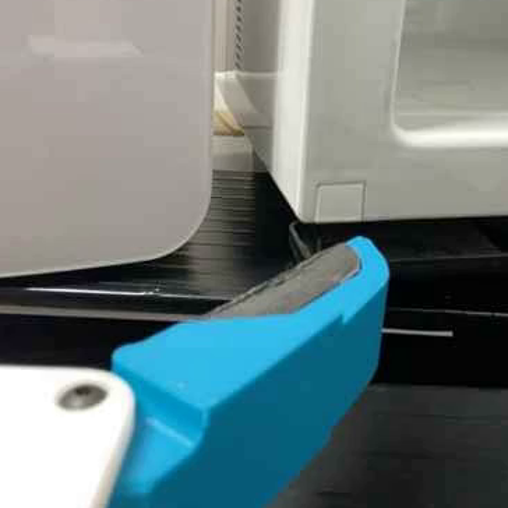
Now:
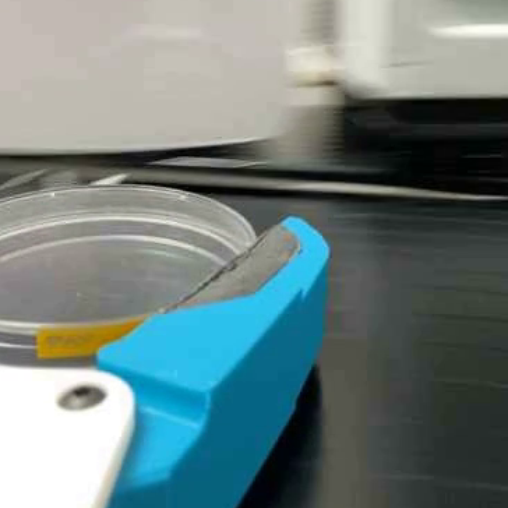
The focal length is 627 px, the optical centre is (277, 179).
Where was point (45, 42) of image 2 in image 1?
out of view
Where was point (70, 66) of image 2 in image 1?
out of view
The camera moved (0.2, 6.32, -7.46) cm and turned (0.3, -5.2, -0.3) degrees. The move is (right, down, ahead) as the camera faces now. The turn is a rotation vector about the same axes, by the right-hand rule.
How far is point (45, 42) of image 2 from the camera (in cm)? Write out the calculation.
Same point in image 1: out of view, so can't triangulate
Estimated depth ≈ 33.9 cm
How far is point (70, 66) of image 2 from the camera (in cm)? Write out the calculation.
Same point in image 1: out of view, so can't triangulate
Estimated depth ≈ 34.3 cm
